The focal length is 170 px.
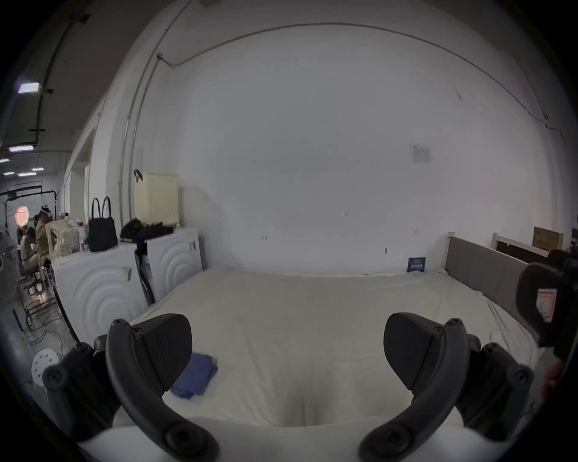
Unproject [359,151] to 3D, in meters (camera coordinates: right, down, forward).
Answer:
(0.538, -0.617, 1.149)

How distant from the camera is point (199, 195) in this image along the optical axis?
1474mm

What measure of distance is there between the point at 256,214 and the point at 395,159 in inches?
47.70

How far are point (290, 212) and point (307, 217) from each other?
0.14 m

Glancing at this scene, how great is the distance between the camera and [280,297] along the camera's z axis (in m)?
0.92

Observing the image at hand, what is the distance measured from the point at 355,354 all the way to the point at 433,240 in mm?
1226

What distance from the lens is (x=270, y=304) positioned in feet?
2.81

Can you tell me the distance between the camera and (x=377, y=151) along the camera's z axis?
1119 mm

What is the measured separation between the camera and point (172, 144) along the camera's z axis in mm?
1465

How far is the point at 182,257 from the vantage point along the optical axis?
1176 mm

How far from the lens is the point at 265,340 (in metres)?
0.59

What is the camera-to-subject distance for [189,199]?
1503 millimetres

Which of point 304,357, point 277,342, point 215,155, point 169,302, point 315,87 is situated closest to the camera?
point 304,357

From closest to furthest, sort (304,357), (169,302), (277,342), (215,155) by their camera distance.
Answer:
(304,357), (277,342), (169,302), (215,155)

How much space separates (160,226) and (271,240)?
899 millimetres

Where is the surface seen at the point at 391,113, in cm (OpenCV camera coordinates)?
(85.3, -98.5, 103.3)

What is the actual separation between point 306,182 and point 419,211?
955mm

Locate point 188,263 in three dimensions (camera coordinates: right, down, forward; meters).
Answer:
(-0.833, 0.266, 1.243)

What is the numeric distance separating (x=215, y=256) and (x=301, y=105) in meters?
1.56

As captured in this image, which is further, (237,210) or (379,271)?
(237,210)

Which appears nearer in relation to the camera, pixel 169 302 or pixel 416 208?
pixel 169 302

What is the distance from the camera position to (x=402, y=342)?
0.06 meters

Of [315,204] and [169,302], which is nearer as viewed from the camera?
[169,302]
